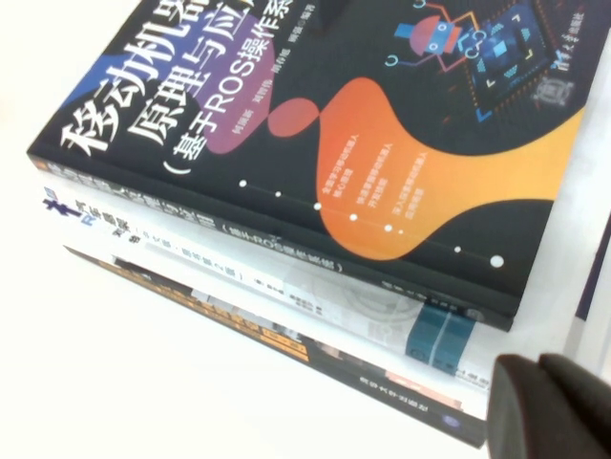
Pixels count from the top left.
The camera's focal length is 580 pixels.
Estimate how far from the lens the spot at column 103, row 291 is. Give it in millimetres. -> It's 353 mm away.
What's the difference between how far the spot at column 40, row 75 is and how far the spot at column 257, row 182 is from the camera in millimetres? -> Depth difference is 190 mm.
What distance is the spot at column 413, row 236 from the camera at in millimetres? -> About 231 mm.
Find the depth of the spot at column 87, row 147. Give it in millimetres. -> It's roughly 288 mm from the lens.
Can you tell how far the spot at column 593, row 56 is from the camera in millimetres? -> Looks like 259 mm.
